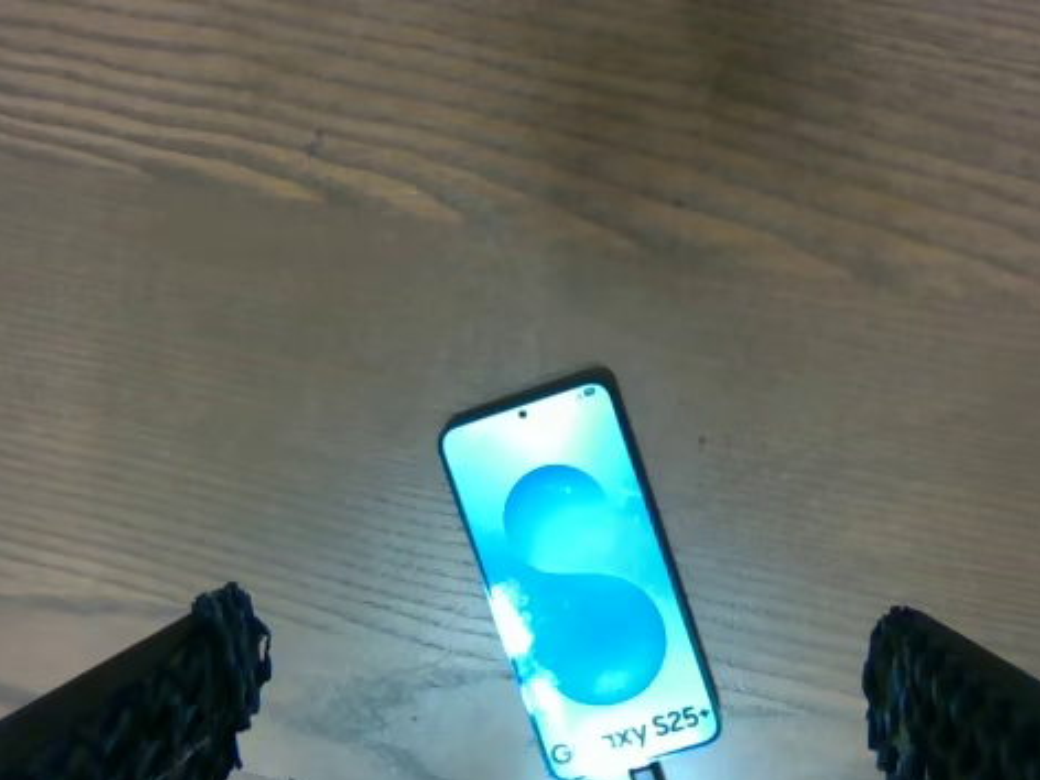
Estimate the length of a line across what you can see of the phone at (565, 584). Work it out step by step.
Physical size: about 7.6 cm
Edge pixels: (493, 608), (669, 551)
Size in the image = sqrt((669 - 493)^2 + (608 - 551)^2) = 185 px
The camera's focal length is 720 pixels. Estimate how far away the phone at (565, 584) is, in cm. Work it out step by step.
Distance = focal length * physical size / size in the image = 720 * 7.6 / 185 = 29.6 cm
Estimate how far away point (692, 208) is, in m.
0.292
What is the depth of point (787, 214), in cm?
29.1
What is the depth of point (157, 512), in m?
0.305
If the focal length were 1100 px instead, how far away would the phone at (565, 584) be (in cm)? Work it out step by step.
Distance = focal length * physical size / size in the image = 1100 * 7.6 / 185 = 45.2 cm
